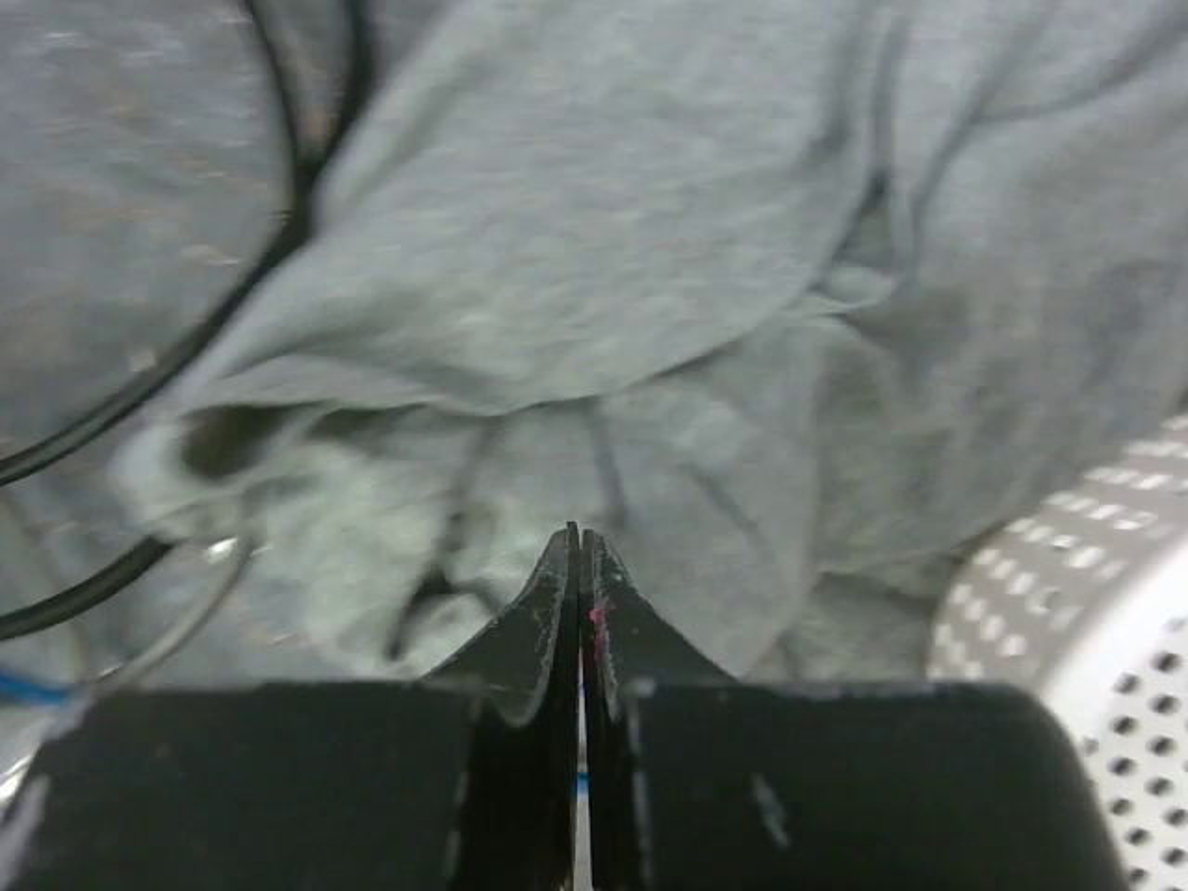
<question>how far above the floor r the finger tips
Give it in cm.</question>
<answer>6.1 centimetres</answer>
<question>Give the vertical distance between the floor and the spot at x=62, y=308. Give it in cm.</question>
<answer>0.0 centimetres</answer>
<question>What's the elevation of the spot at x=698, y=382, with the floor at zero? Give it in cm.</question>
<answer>4.7 centimetres</answer>
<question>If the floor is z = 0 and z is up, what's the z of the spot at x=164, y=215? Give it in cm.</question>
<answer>0.0 centimetres</answer>
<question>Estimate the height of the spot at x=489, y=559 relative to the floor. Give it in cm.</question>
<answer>3.5 centimetres</answer>
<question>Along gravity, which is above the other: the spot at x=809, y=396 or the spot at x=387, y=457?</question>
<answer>the spot at x=387, y=457</answer>
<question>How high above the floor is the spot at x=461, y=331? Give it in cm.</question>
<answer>5.7 centimetres</answer>
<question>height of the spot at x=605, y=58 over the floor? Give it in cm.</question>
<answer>2.6 centimetres</answer>
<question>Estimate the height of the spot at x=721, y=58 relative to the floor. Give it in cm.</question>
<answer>2.6 centimetres</answer>
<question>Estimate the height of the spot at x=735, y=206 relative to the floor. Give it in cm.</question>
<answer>4.1 centimetres</answer>
